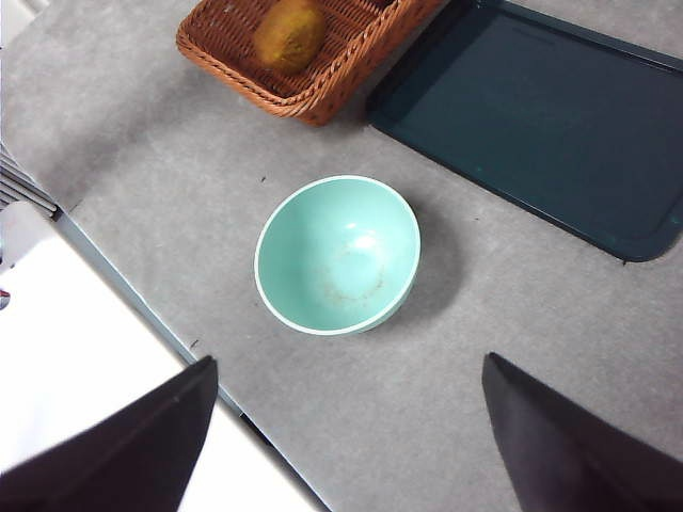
Lateral offset direction of the yellowish fruit relative to the TCP: left or right?

left

The yellowish fruit — how far ahead of the fingertips along the approach axis?

38.2 cm

How far forward until the jaws are level with the plate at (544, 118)?

29.2 cm

Find the gripper displacement, left-right and up-down in the camera view, that aligns it with the plate.

right: 15.4 cm, then up: 3.4 cm

The bowl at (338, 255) — how far ahead of the fingertips along the approach axis?

25.7 cm

how far left-right is the bowl relative to the hand

left: 0.9 cm

